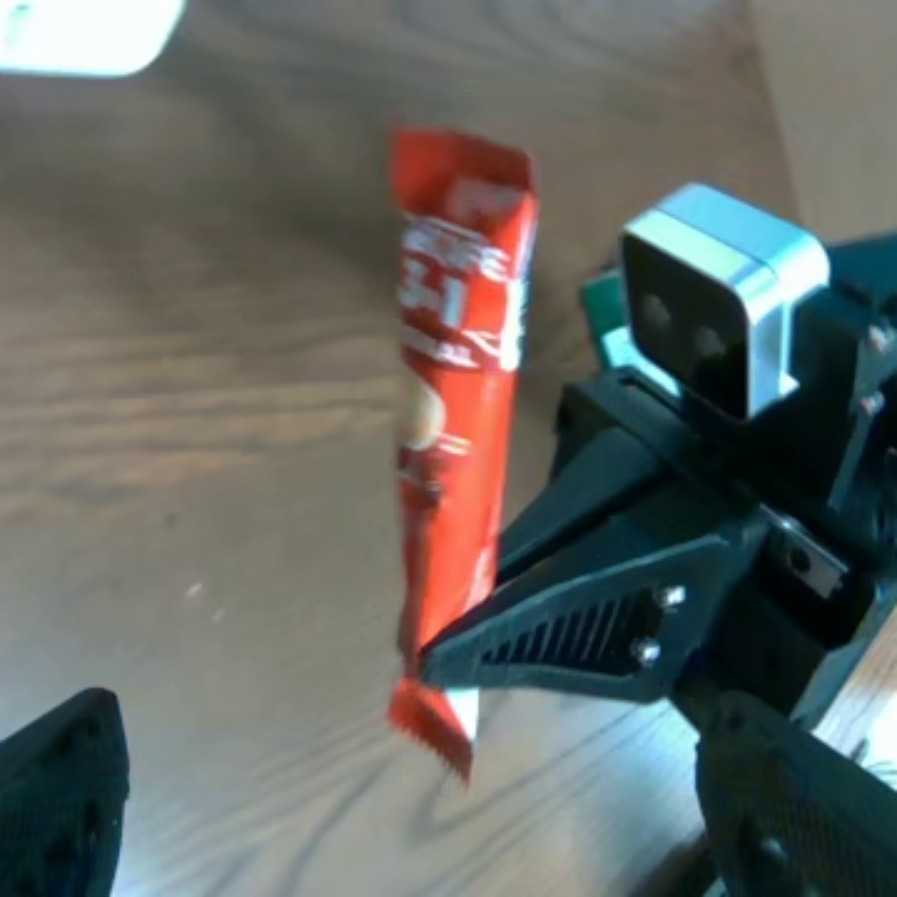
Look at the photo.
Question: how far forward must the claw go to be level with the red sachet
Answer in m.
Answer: Along where the gripper points, the separation between its tips and the red sachet is 0.069 m.

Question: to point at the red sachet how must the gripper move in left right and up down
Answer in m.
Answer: To center the red sachet on the tool axis, the gripper moves 0.009 m right and 0.054 m up.

